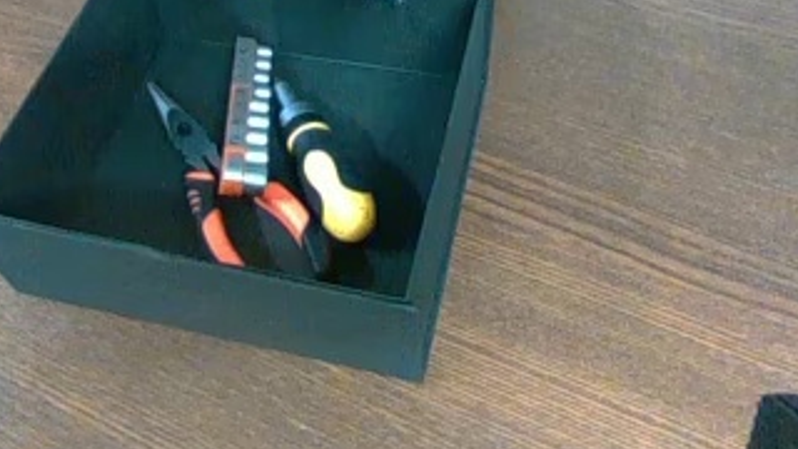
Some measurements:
> Is the dark green box at pixel [103, 215] more or less of a hazard to an arm working on the left side of the view than to one on the right?
More
> Which vertical line of a 3x3 composition grid lies farther from the dark green box at pixel [103, 215]: right or left?
Right
